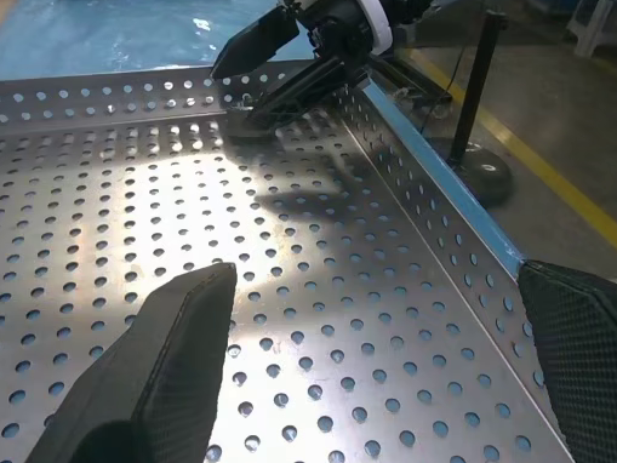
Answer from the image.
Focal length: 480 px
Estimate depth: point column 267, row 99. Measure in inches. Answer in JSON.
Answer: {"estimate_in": 13.3}
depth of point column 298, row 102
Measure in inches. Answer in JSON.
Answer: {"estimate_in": 13.0}
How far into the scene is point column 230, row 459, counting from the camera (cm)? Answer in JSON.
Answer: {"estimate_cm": 17.6}
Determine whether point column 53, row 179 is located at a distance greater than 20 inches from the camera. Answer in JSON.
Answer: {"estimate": false}
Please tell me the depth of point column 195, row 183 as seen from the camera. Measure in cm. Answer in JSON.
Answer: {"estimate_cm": 30.5}
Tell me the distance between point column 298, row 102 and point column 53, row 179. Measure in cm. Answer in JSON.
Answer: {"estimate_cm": 16.6}
